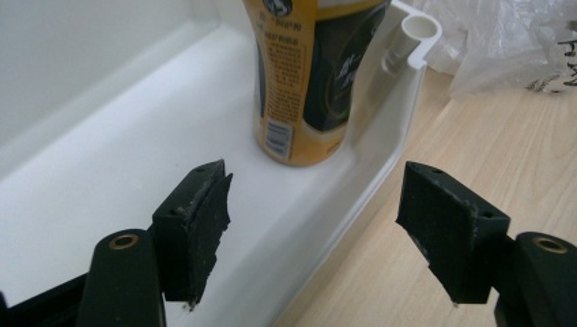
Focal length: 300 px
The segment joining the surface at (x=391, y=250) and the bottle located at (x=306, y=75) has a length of 11 centimetres.
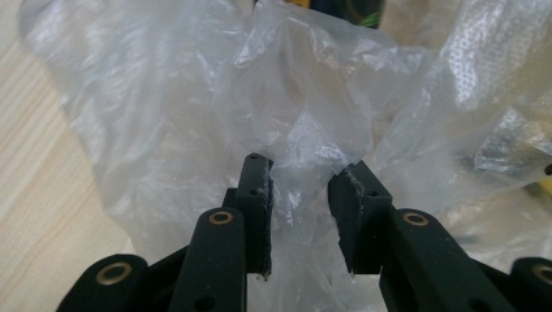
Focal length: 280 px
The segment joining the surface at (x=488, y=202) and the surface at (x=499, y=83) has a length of 6 centimetres.
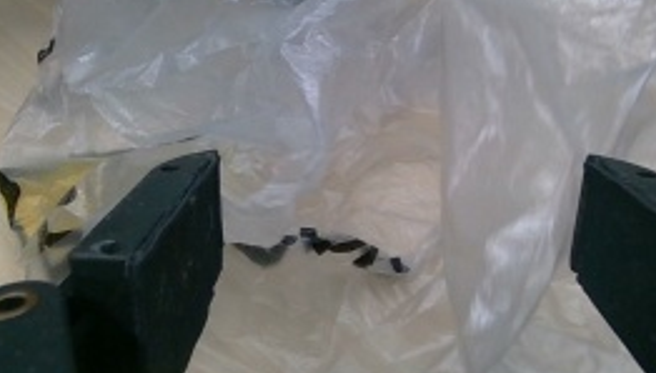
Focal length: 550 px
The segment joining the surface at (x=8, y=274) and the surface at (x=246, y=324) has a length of 10 centimetres.
